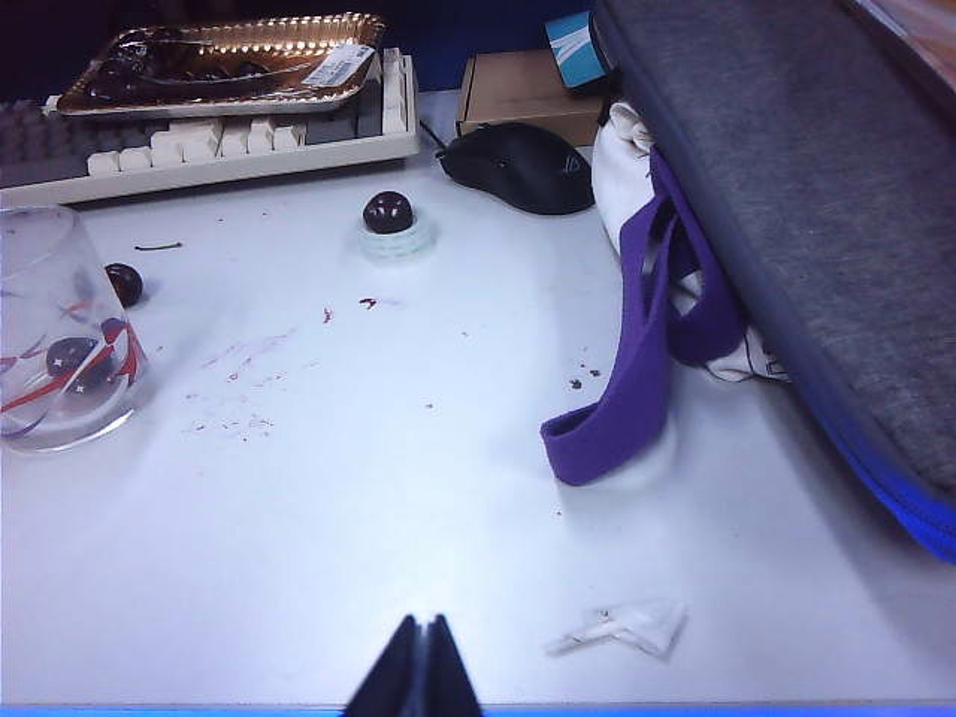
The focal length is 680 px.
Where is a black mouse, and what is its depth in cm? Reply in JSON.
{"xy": [516, 163], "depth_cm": 45.4}
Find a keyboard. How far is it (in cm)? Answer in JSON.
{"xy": [226, 142], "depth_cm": 51.6}
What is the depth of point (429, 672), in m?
0.082
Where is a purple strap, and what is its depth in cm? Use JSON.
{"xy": [643, 375], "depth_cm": 26.4}
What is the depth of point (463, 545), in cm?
25.4
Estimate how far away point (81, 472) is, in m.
0.303
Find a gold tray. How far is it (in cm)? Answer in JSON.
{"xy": [226, 51], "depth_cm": 57.7}
